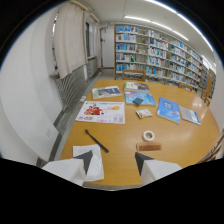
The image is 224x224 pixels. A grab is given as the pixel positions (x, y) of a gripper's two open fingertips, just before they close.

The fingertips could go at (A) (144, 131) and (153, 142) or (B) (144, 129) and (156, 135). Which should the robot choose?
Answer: A

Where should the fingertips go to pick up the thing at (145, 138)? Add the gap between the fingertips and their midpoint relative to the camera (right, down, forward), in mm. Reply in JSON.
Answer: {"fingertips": [[142, 133], [155, 140]], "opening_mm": 85, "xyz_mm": [199, 132, 434]}

